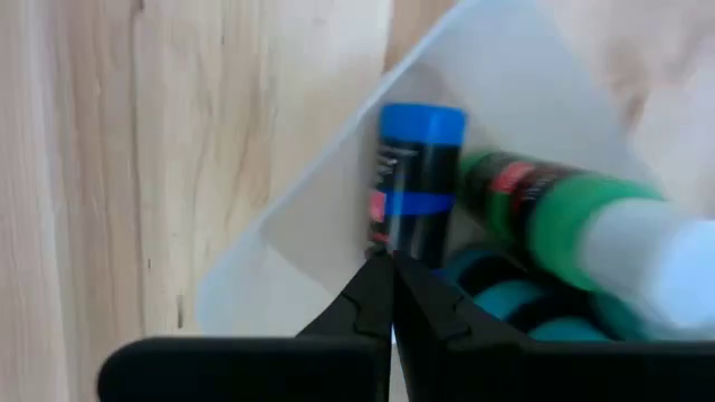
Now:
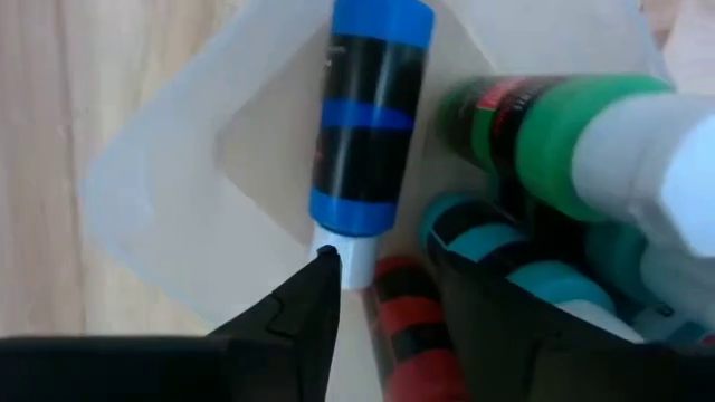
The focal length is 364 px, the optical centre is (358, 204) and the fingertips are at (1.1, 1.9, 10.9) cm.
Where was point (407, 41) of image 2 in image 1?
[444, 142]
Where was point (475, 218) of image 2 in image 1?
[497, 275]
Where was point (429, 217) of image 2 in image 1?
[449, 271]
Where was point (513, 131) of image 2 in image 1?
[524, 217]
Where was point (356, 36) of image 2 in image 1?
[404, 140]
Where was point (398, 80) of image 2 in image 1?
[438, 173]
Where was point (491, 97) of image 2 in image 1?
[504, 181]
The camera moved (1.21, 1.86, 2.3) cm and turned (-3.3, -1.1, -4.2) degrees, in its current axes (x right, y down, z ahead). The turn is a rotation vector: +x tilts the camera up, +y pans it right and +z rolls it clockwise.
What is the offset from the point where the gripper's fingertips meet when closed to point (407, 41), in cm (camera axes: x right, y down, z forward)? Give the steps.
Same point in image 1: (444, 142)
Lens distortion: small
With the camera's turn undone = (444, 142) rotated by (3.3, 1.1, 4.2) degrees = (458, 127)
Disparity in y = 127 − 41 = 86 px
Pixels from centre = 127 − 204 = -77 px
Depth = (focal length × move down − pixels from centre × move ahead) / disparity = (364 × 1.86 − (-77) × 2.3) / 86 = (677.04 − (-177.1)) / 86 = 854.14 / 86 = 9.9 cm
Right of the camera = (x − centre x) × depth / focal length = (407 − 358) × 9.9 / 364 = 1.3 cm
Down from the camera = (y − centre y) × depth / focal length = (41 − 204) × 9.9 / 364 = -4.4 cm
From the fingertips = (right, down, depth) − fingertips = (1.3, -4.4, 9.9) − (1.1, 1.9, 10.9) = (0.2, -6.3, -1.0) cm
Would the fingertips close on that exact spot? no
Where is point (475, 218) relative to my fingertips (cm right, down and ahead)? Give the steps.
Same point in image 1: (497, 275)
Lens distortion: small
With the camera's turn undone = (497, 275) rotated by (3.3, 1.1, 4.2) degrees = (499, 264)
Disparity in y = 264 − 218 = 46 px
Pixels from centre = 264 − 204 = 60 px
Depth = (focal length × move down − pixels from centre × move ahead) / disparity = (364 × 1.86 − 60 × 2.3) / 46 = (677.04 − 138) / 46 = 539.04 / 46 = 11.7 cm
Right of the camera = (x − centre x) × depth / focal length = (475 − 358) × 11.7 / 364 = 3.8 cm
Down from the camera = (y − centre y) × depth / focal length = (218 − 204) × 11.7 / 364 = 0.4 cm
From the fingertips = (right, down, depth) − fingertips = (3.8, 0.4, 11.7) − (1.1, 1.9, 10.9) = (2.7, -1.5, 0.8) cm
Would the fingertips close on that exact spot? maybe
